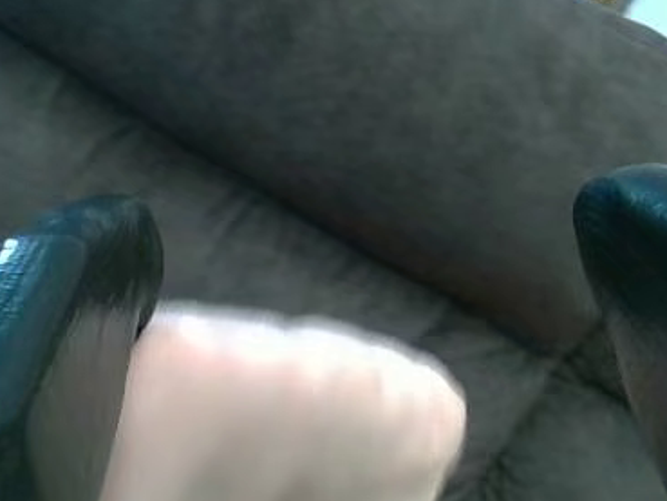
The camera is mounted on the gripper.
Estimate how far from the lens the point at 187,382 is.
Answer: That's 10.1cm.
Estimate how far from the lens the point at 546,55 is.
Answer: That's 47.7cm.
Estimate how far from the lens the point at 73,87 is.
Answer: That's 50.6cm.
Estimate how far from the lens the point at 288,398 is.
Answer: That's 10.9cm.
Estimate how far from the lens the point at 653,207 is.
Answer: That's 8.7cm.
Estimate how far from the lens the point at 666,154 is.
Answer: That's 49.5cm.
